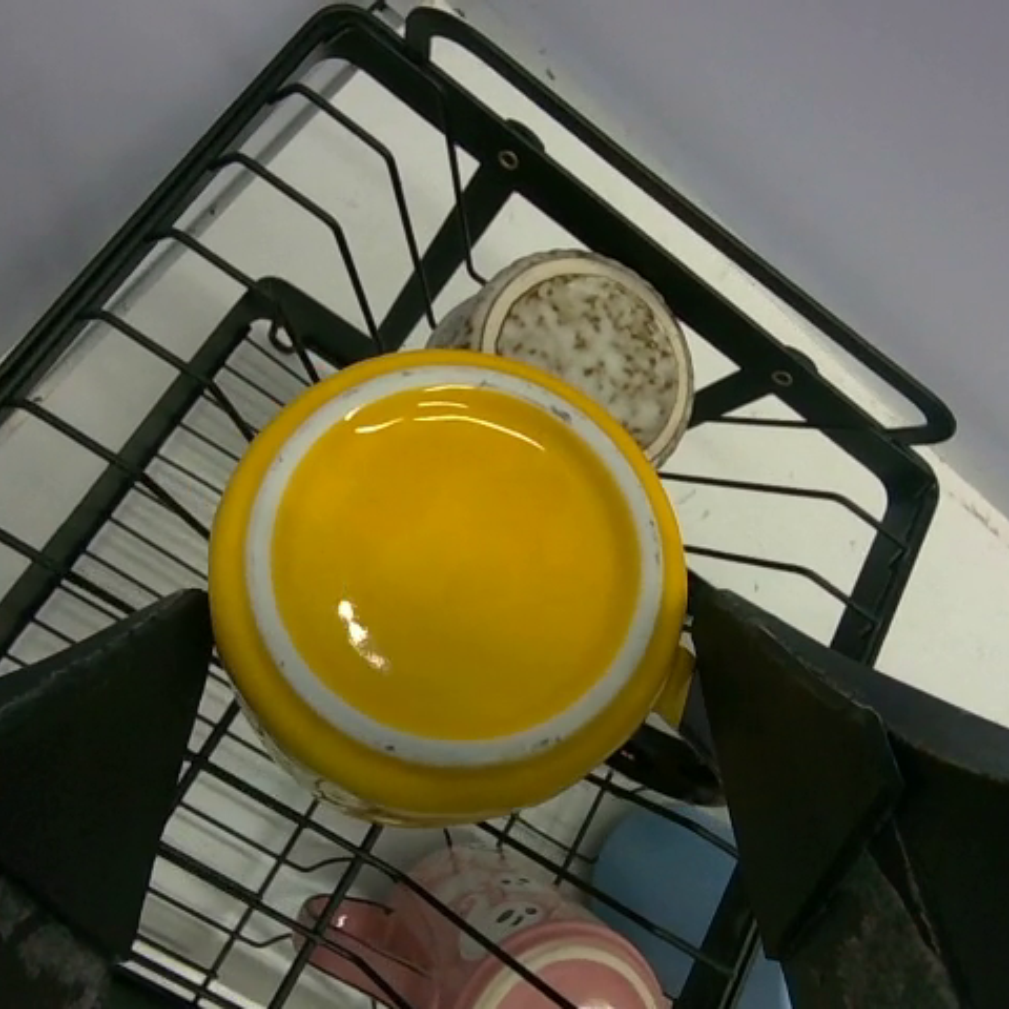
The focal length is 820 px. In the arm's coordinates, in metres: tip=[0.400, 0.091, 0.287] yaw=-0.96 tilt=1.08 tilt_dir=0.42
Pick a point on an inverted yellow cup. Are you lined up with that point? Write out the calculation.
Inverted yellow cup: at (446, 570)
Spot straight below the gripper: (445, 646)
Error right in the image ≈ -0.005 m
Error up in the image ≈ 0.012 m
Image right, in the arm's axes = (cos(yaw), sin(yaw)) = (cos(-0.96), sin(-0.96)) = (0.574, -0.819)
Image up, in the arm's axes = (-sin(yaw), cos(yaw)) = (0.819, 0.574)
Move = error right × image right + error up × image up = -0.005 × (0.574, -0.819) + 0.012 × (0.819, 0.574) = (0.007, 0.011) m
Goal = tip + move = (0.400, 0.091) + (0.007, 0.011) = (0.407, 0.102) m
Distance to move = √(0.007² + 0.011²) = 0.013 m
Lined up (within 0.02 m)? 0.013 < 0.02, so yes
